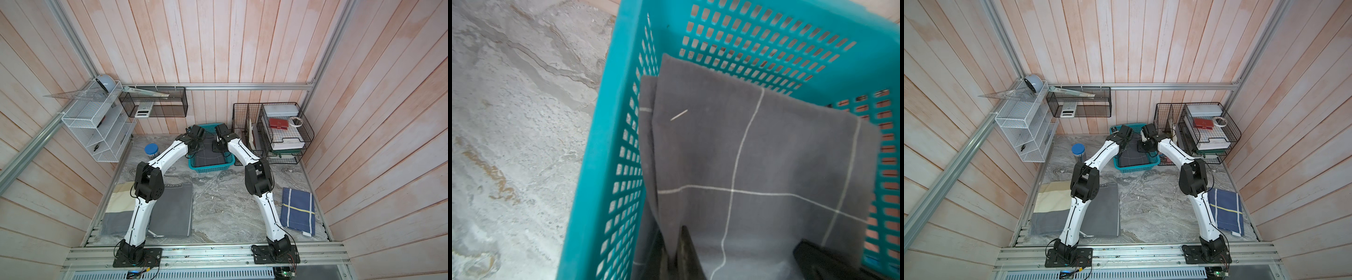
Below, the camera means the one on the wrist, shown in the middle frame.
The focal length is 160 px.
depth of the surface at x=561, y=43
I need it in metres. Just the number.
0.189
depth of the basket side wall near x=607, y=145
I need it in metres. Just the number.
0.081
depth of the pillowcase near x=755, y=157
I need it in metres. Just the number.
0.102
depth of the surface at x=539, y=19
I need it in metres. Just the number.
0.188
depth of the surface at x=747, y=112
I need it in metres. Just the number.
0.103
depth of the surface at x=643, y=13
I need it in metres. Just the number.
0.102
